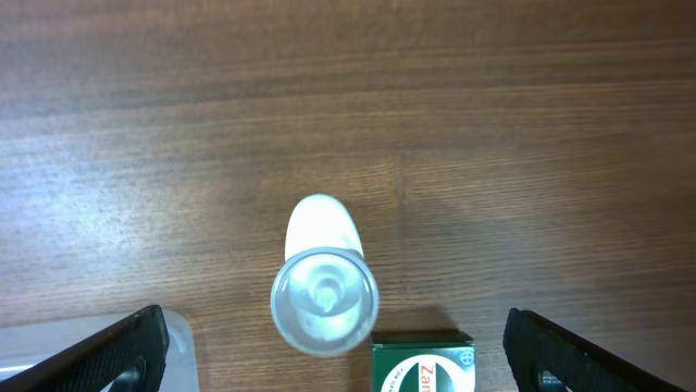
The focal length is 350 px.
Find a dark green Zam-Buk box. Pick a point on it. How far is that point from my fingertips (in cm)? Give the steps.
Where the fingertips would meet: pixel (343, 324), depth ~ 9.5 cm
Dark green Zam-Buk box: pixel (424, 360), depth ~ 20.9 cm
Ahead = object depth - fingertip depth = 20.9 - 9.5 = 11.4 cm
Right of the fingertips ~ 4.8 cm
Down from the fingertips ~ 6.4 cm
Total distance = sqrt(ahead**2 + right**2 + down**2) = sqrt(11.4**2 + 4.8**2 + 6.4**2) = 13.9 cm
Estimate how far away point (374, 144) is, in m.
0.239
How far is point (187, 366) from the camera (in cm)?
22.8
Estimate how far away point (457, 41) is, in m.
0.244
